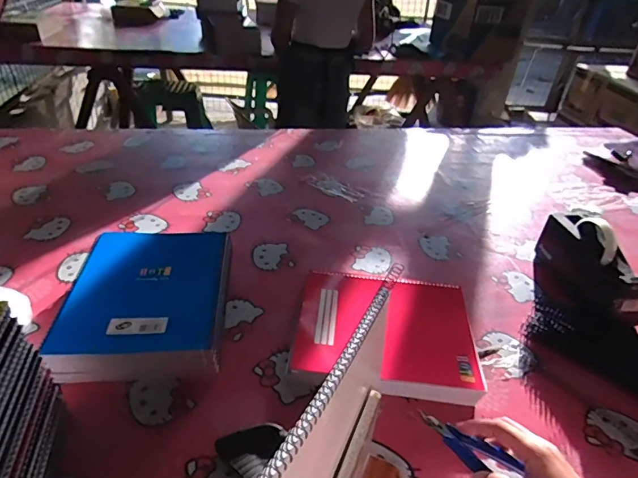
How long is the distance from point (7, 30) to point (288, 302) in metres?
1.77

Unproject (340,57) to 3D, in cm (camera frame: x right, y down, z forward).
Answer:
(8.7, -74.7, 179.4)

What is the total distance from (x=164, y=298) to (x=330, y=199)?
1.530 feet

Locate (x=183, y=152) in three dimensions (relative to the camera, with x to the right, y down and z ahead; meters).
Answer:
(-0.337, -0.217, 1.087)

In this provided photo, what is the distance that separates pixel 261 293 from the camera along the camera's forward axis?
70.3 centimetres

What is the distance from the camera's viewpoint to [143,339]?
542 millimetres

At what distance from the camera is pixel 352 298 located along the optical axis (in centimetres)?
66.0

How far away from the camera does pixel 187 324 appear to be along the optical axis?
56.9cm

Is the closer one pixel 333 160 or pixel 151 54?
pixel 333 160

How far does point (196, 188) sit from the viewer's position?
959 mm

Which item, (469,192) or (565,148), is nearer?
(469,192)

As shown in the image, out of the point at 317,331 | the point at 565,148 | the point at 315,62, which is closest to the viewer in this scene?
the point at 317,331

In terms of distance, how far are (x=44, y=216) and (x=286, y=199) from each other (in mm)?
471

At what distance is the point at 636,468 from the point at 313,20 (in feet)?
5.46

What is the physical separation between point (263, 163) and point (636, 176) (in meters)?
1.00

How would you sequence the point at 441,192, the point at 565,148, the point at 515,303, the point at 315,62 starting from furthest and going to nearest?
1. the point at 315,62
2. the point at 565,148
3. the point at 441,192
4. the point at 515,303

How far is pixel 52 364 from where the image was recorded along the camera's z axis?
54.4 cm

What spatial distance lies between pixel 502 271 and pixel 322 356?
0.40 meters

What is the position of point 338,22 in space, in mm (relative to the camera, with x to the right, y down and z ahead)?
(79, -873, 1756)

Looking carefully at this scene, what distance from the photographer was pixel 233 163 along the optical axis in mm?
1065

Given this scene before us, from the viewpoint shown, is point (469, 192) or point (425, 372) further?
point (469, 192)

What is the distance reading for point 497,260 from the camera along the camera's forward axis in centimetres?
81.7

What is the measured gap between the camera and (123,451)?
0.49 meters
